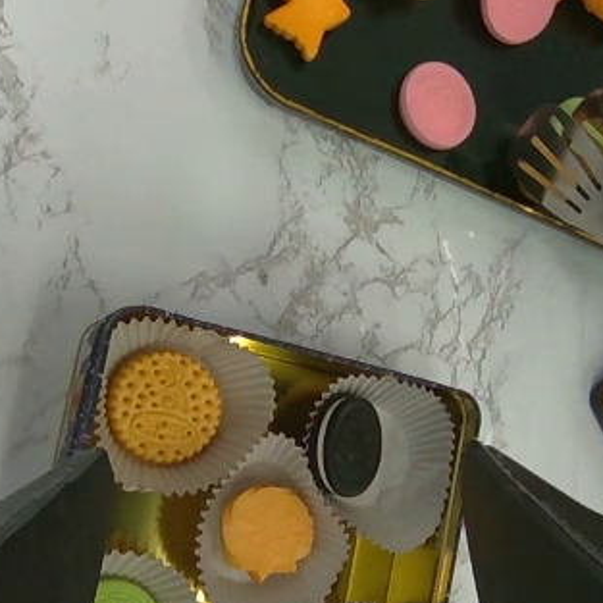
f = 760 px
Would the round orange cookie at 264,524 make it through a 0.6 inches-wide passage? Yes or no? No
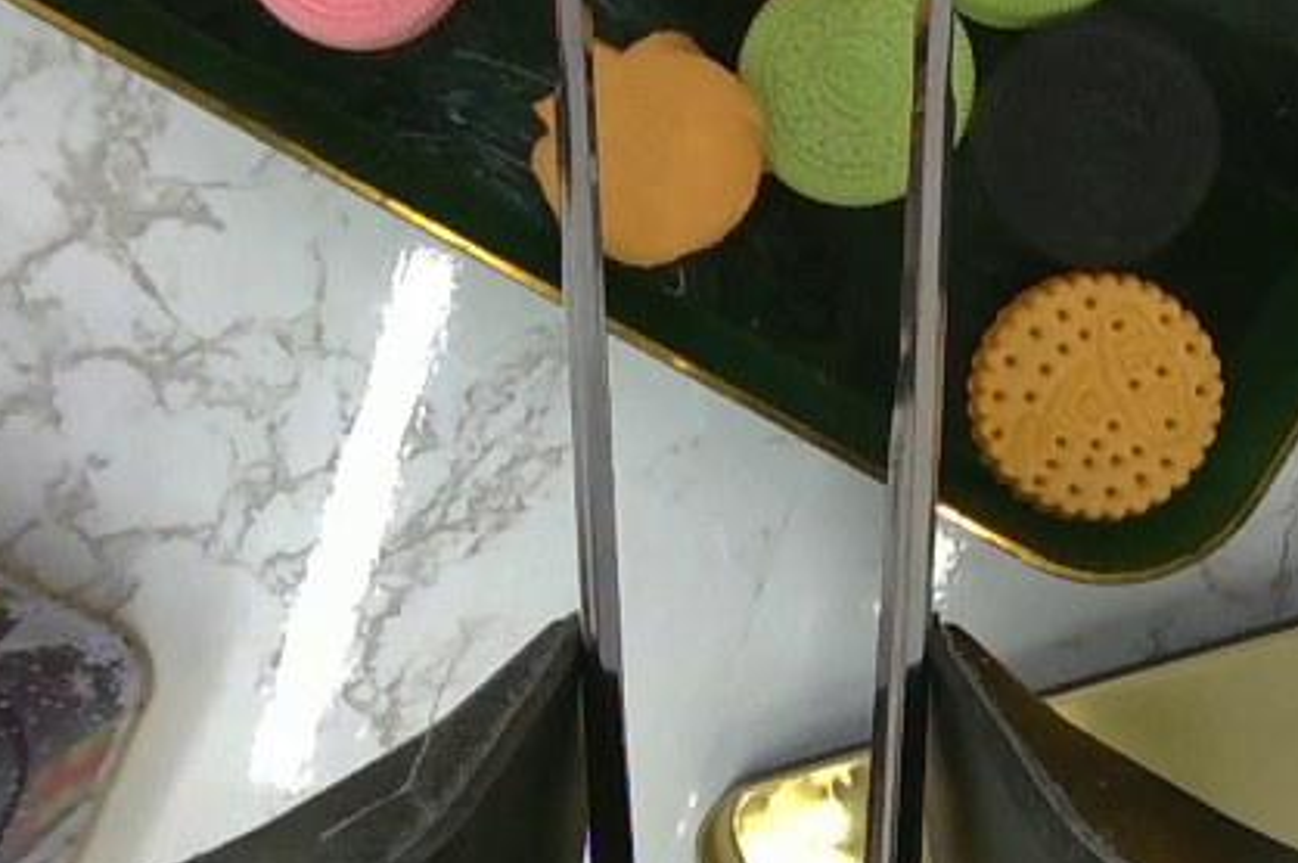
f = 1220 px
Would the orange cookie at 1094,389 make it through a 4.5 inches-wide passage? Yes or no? Yes
